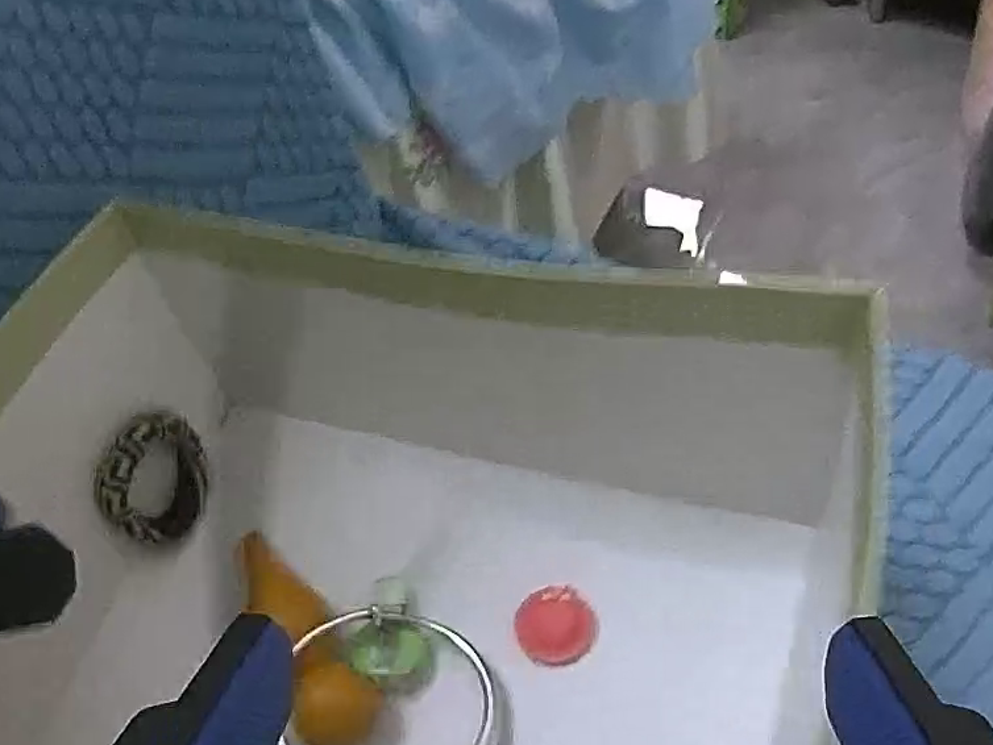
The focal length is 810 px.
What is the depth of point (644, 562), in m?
0.253
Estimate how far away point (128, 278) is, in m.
0.248
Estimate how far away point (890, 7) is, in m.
1.313
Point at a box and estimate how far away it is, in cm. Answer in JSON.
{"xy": [503, 298], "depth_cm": 20.0}
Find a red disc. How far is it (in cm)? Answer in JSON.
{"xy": [557, 623], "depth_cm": 24.2}
